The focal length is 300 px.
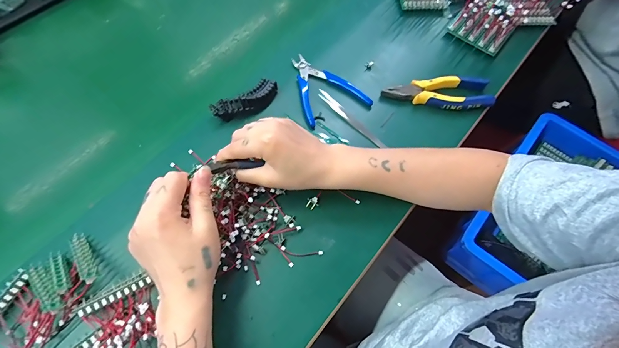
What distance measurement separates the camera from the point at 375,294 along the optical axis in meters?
0.483

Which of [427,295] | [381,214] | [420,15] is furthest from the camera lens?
[420,15]

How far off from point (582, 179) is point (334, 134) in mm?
265

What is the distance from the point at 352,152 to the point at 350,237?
10.3cm

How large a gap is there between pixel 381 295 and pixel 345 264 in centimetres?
17.0

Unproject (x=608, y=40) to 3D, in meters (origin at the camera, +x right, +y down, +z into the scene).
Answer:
(0.630, -0.281, 0.638)

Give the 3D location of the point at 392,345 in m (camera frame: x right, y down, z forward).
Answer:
(0.106, 0.220, 0.391)

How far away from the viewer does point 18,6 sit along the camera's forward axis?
1.673 ft

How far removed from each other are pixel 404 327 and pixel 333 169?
24.5 cm

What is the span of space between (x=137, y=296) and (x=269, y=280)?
13.7 cm

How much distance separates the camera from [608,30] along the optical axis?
0.659 m

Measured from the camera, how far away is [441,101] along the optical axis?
435 millimetres

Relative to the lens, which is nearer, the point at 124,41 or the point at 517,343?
the point at 517,343

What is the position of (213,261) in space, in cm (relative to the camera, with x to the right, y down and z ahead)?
(-8.9, 8.1, 28.1)

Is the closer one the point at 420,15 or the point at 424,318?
the point at 424,318

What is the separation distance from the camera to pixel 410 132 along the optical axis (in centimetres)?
45.5

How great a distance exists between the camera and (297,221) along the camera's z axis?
36.7cm

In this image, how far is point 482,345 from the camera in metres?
0.251

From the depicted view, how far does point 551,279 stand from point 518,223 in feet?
0.190

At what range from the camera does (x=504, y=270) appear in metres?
0.537

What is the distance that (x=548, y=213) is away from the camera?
0.916 feet

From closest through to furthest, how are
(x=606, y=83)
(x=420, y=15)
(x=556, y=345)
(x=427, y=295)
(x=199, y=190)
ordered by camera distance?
(x=556, y=345)
(x=199, y=190)
(x=427, y=295)
(x=420, y=15)
(x=606, y=83)
